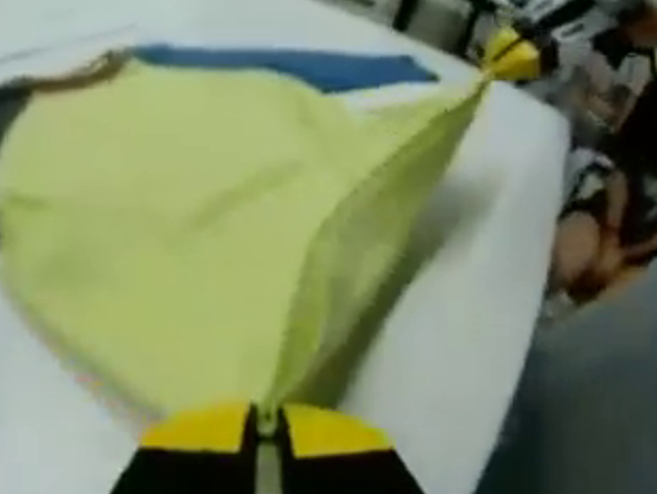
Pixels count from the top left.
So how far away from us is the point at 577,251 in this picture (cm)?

95.1

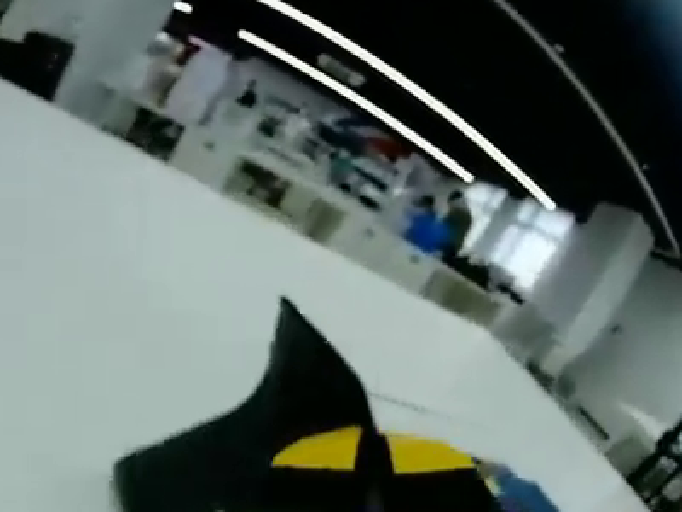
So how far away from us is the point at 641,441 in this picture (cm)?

131.6

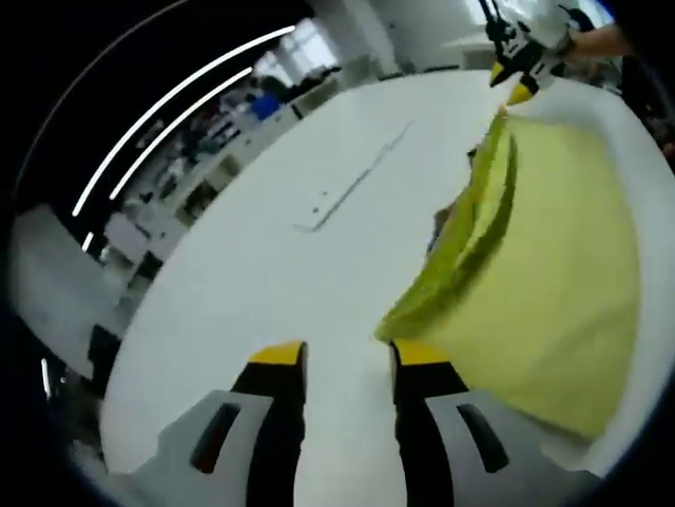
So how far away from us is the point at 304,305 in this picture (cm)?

21.6

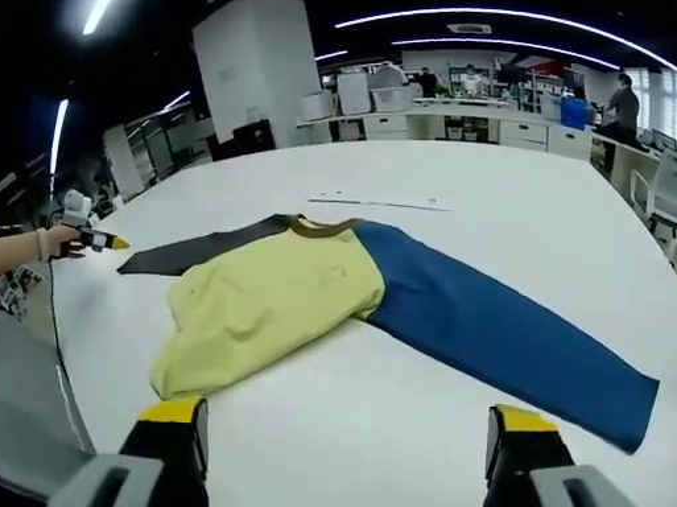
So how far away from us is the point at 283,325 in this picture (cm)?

26.6

